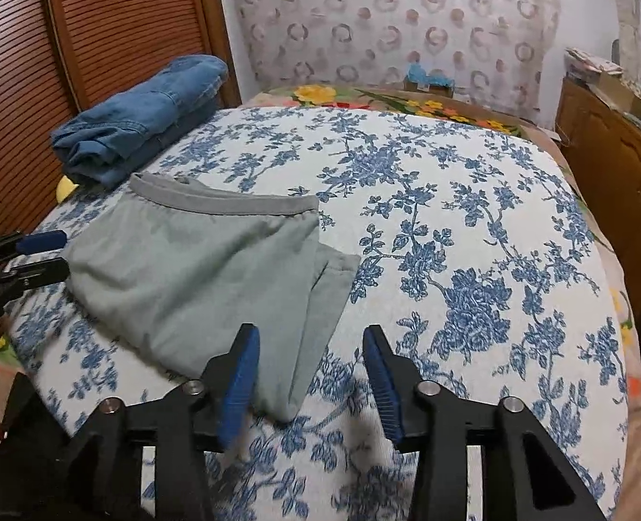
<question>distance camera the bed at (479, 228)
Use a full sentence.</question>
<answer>The image puts the bed at (479, 228) at a depth of 22.3 centimeters.</answer>
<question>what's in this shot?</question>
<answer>A grey-green garment lies on a blue and white floral cloth, with folded denim behind it, black gripper jaws with blue pads in front, and wooden furniture and a patterned curtain around.</answer>
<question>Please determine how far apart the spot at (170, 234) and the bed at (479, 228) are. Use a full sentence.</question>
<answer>The distance separating the spot at (170, 234) and the bed at (479, 228) is roughly 24.4 centimeters.</answer>
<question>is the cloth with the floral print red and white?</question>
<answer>No, the floral print on that cloth is blue on white.</answer>
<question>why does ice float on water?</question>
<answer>Ice is less dense than liquid water because water expands when it freezes.</answer>
